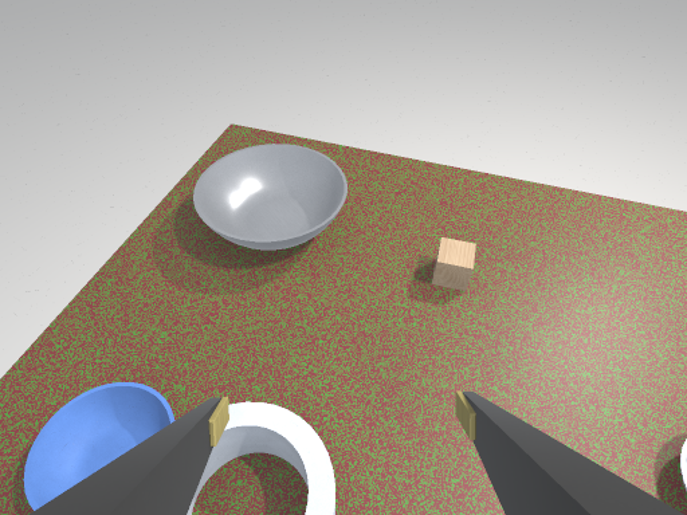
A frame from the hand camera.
Q1. Please estimate how far the bowl seen at (91,436) lies ahead of the gripper tips along its pointing axis. I need it in cm. Return JSON.
A1. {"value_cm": 14.0}

Q2. How much must you move, and which ways, to put your fingers on the bowl seen at (270,195)? I need it in cm. Return JSON. Positive means right and up and forward.
A2. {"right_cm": -7.5, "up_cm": 8.3, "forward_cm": 33.5}

Q3. how much do we translate the arm in the plane at right angles to the fingers to target the surface at (522,247)
I need it in cm. Return JSON. Use signs: + is right and up.
A3. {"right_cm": 18.1, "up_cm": 3.0}

Q4. How do I get my jaws over to the block? Need all three directions. I need it in cm. Return JSON. Use signs: + is right and up and forward.
A4. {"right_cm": 9.8, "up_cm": 2.2, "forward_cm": 22.7}

Q5. How much up-down offset separates the roll of tape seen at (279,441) from the TCP's approach line in the tool frame? I need it in cm. Return JSON. Use signs: + is up.
A5. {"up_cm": -7.6}

Q6. The roll of tape — depth? I need it in cm. Return JSON.
A6. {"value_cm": 28.1}

